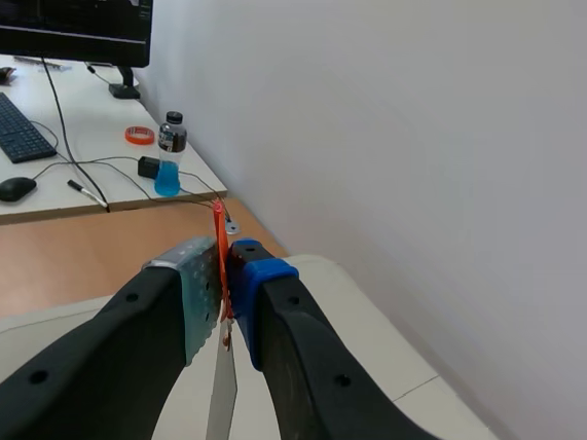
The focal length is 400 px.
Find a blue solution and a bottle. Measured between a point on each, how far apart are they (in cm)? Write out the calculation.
Blue solution: pixel (168, 182), depth ≈ 106.2 cm
Bottle: pixel (172, 141), depth ≈ 97.7 cm
Offset across the image ≈ 9.2 cm
Depth offset = 106.2 - 97.7 = 8.5 cm
Straight-line distance = √(offset across the image² + depth offset²) = √(9.2² + 8.5²) = 12.5 cm
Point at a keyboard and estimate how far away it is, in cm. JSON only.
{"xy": [7, 125], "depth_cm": 111.7}
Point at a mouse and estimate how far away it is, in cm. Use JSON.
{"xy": [9, 190], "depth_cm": 90.2}
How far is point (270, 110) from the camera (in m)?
0.98
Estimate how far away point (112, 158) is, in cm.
114.3
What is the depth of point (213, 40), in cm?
113.9
